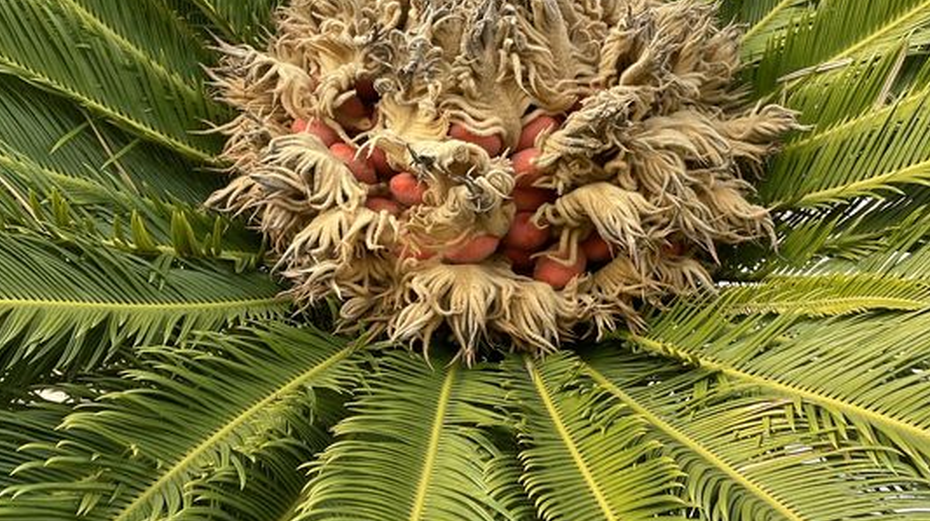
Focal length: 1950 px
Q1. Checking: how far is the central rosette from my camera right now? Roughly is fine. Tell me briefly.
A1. The distance between the lens and the central rosette is 1.3m.

